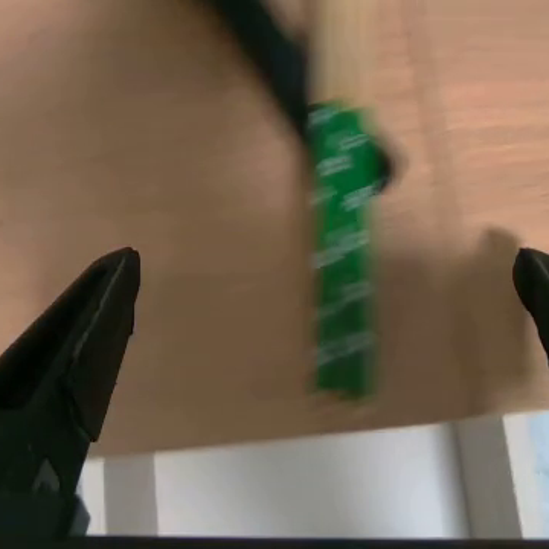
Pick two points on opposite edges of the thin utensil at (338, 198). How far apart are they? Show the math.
Actual size ≈ 1.5 cm
Opposite edges: (312, 199), (371, 198)
Size in pixels = √((371 - 312)² + (199 - 198)²) = 59 px
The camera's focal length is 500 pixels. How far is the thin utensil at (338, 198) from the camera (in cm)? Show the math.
Distance = focal length × actual size / size in pixels = 500 × 1.5 / 59 = 12.7 cm
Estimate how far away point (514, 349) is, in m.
0.127
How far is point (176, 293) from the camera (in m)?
0.133
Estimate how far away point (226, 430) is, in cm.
12.5
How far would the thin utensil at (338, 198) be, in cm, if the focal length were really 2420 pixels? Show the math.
Distance = focal length × actual size / size in pixels = 2420 × 1.5 / 59 = 61.5 cm
